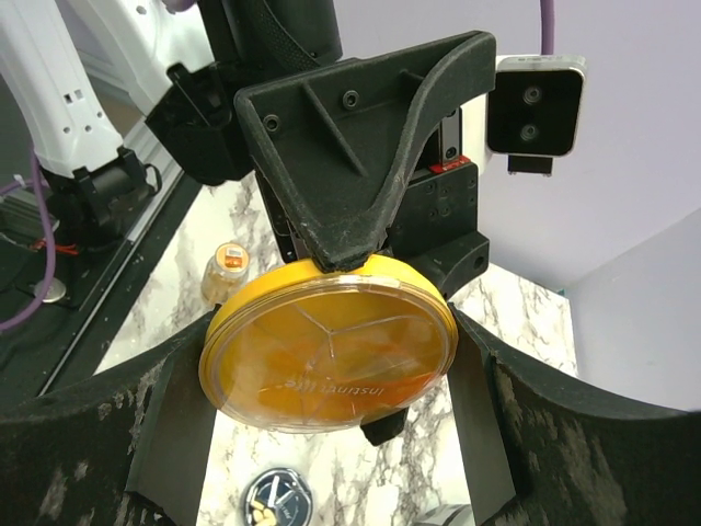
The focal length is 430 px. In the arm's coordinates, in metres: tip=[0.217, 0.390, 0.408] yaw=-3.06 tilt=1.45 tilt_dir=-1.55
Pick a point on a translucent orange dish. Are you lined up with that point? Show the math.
Translucent orange dish: at (312, 351)
Where the gripper would land if lowered vertically: (335, 322)
Gap right in the picture ≈ -0.016 m
Gap up in the picture ≈ -0.021 m
Picture right, in the arm's axes = (cos(yaw), sin(yaw)) = (cos(-3.06), sin(-3.06)) = (-0.997, -0.082)
Picture up, in the arm's axes = (-sin(yaw), cos(yaw)) = (0.082, -0.997)
Move = gap right × picture right + gap up × picture up = -0.016 × (-0.997, -0.082) + (-0.021) × (0.082, -0.997) = (0.014, 0.022) m
Goal = tip + move = (0.217, 0.390) + (0.014, 0.022) = (0.231, 0.412) m
Distance to move = √(0.014² + 0.022²) = 0.026 m
Lined up (within 0.02 m)? 0.026 ≥ 0.02, so no
